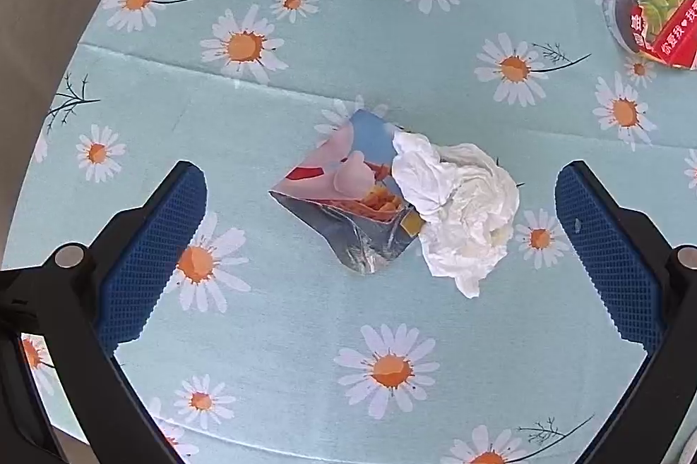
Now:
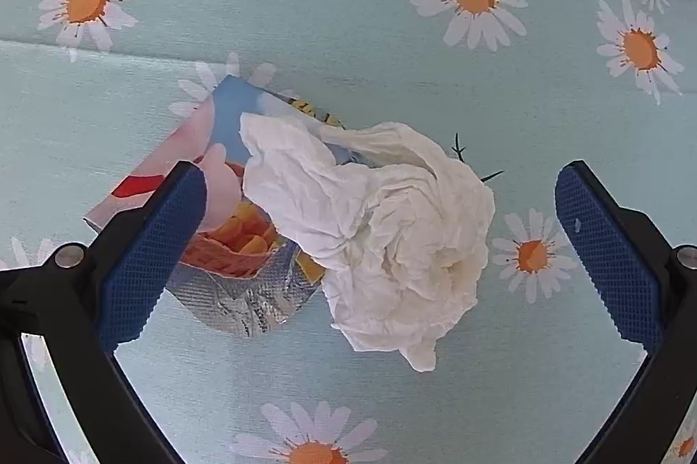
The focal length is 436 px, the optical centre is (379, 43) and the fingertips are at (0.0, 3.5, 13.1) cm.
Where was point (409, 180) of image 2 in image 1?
[478, 174]
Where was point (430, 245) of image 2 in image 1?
[486, 210]
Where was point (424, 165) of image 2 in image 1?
[486, 167]
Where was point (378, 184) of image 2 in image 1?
[460, 175]
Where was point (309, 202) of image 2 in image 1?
[426, 180]
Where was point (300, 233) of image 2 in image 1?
[418, 198]
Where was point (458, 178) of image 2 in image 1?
[503, 177]
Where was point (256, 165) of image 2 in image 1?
[399, 159]
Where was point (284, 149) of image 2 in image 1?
[416, 151]
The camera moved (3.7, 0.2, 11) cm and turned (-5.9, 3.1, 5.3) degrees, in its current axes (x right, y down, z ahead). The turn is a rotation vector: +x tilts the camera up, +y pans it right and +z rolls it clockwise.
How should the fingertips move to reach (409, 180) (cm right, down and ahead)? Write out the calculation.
Match in image 1: (478, 174)
Lens distortion: small
Without the rotation = (478, 174) rotated by (5.9, -3.1, -5.3) degrees = (461, 117)
Parallax in y = 117 − 180 = -63 px
Pixels from centre = 117 − 43 = 74 px
Depth = (focal length × move down − pixels from centre × move ahead) / parallax = (436 × 0.2 − 74 × 11) / (-63) = (87.2 − 814) / (-63) = -726.8 / (-63) = 11.5 cm
Right of the camera = (x − centre x) × depth / focal length = (409 − 379) × 11.5 / 436 = 0.8 cm
Down from the camera = (y − centre y) × depth / focal length = (180 − 43) × 11.5 / 436 = 3.6 cm
From the fingertips = (right, down, depth) − fingertips = (0.8, 3.6, 11.5) − (0.0, 3.5, 13.1) = (0.8, 0.1, -1.6) cm
If I closed now, would that point be between the fingertips? yes
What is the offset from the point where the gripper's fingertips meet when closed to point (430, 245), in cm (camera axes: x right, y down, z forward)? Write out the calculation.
Match in image 1: (486, 210)
Lens distortion: significant, but it mostly cancels in the depth
Without the rotation = (486, 210) rotated by (5.9, -3.1, -5.3) degrees = (471, 150)
Parallax in y = 150 − 245 = -95 px
Pixels from centre = 150 − 43 = 107 px
Depth = (focal length × move down − pixels from centre × move ahead) / parallax = (436 × 0.2 − 107 × 11) / (-95) = (87.2 − 1177) / (-95) = -1089.8 / (-95) = 11.5 cm
Right of the camera ≈ 1.5 cm
Down from the camera ≈ 5.8 cm
From the fingertips = (right, down, depth) − fingertips = (1.5, 5.8, 11.5) − (0.0, 3.5, 13.1) = (1.5, 2.3, -1.6) cm
If I closed now, would that point be between the fingertips? no
